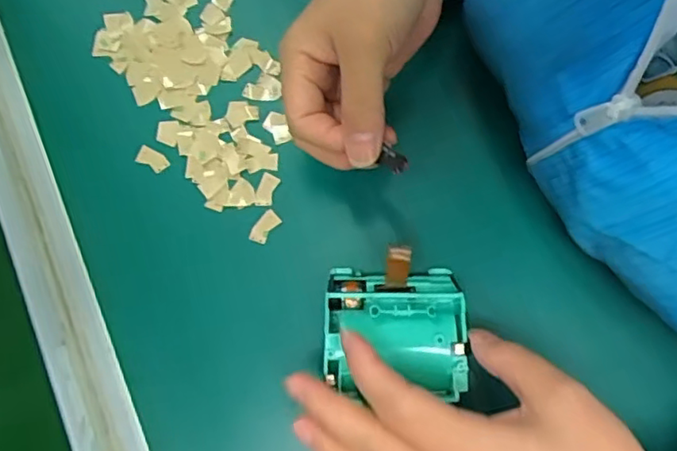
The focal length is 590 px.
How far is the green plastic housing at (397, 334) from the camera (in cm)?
32.1
